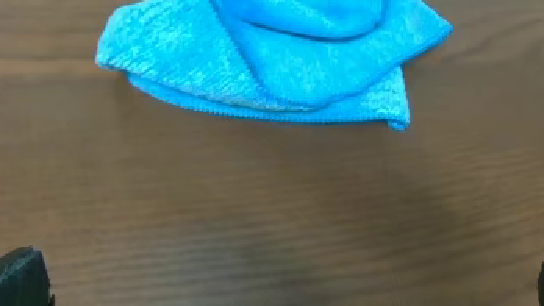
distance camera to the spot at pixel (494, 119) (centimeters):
31
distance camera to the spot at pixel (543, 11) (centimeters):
39
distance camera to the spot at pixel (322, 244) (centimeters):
25
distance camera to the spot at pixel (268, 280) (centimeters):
24
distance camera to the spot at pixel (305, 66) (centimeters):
30
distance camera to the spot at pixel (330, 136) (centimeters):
29
